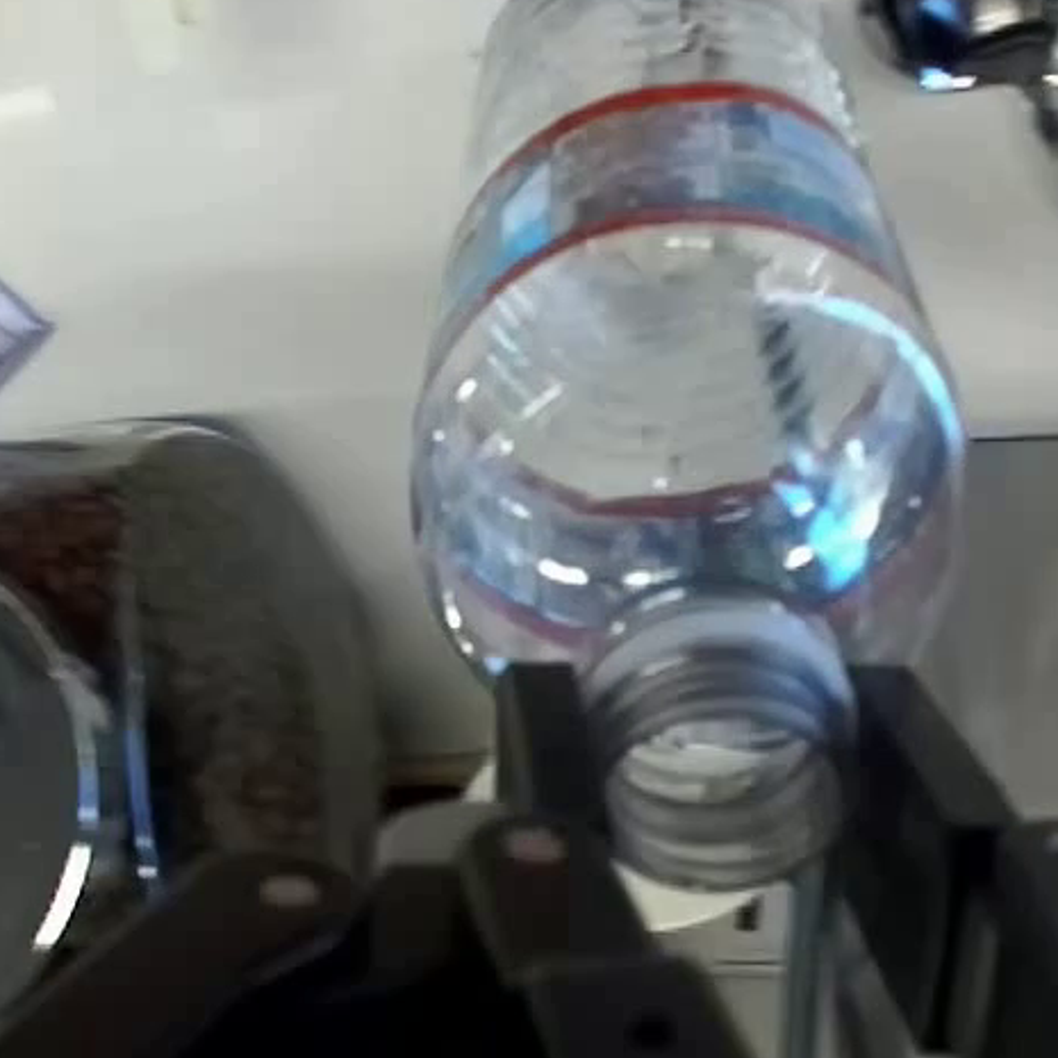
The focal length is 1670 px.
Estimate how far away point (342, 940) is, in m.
0.118
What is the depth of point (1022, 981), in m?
0.118
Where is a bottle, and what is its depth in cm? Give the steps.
Location: (685, 485)
Opposite edges: (433, 350), (960, 451)
Apparent size = sqrt((960 - 433)^2 + (451 - 350)^2) = 537 px
Physical size ≈ 5.9 cm
Depth = focal length * physical size / apparent size = 1670 * 5.9 / 537 = 18.3 cm
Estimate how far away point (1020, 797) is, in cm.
39.1
